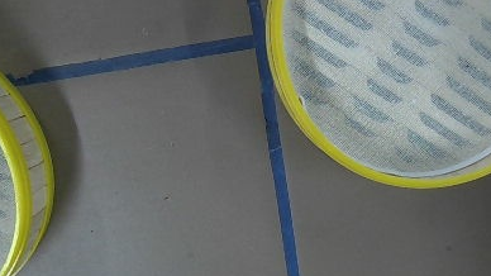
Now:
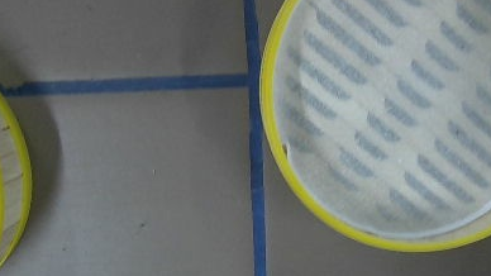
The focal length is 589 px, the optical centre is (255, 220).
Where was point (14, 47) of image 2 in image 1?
[20, 35]
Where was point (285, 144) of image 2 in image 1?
[300, 98]
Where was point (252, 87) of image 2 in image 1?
[259, 48]
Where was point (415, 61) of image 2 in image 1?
[418, 0]
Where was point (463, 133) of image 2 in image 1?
[474, 66]
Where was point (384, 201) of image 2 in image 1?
[402, 144]
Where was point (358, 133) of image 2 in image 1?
[370, 79]
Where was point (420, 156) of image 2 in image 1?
[433, 94]
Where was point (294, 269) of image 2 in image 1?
[320, 224]
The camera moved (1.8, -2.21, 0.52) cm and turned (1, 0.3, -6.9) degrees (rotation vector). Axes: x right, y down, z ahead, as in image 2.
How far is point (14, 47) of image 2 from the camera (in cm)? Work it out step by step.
In image 1: (20, 35)
Lens distortion: small
Corrected for the turn = (20, 35) rotated by (-1, -0.3, 6.9) degrees = (41, 19)
Shift in y = 19 − 47 = -28 px
Pixels from centre = 19 − 220 = -201 px
Depth = (focal length × move down − pixels from centre × move ahead) ÷ shift = (589 × (-2.21) − (-201) × 0.52) ÷ (-28) = (-1301.69 − (-104.52)) ÷ (-28) = -1197.17 ÷ (-28) = 42.8 cm
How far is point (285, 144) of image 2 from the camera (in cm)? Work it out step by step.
In image 1: (300, 98)
Lens distortion: small
Corrected for the turn = (300, 98) rotated by (-1, -0.3, 6.9) degrees = (310, 115)
Shift in y = 115 − 144 = -29 px
Pixels from centre = 115 − 220 = -105 px
Depth = (focal length × move down − pixels from centre × move ahead) ÷ shift = (589 × (-2.21) − (-105) × 0.52) ÷ (-29) = (-1301.69 − (-54.6)) ÷ (-29) = -1247.09 ÷ (-29) = 43.0 cm
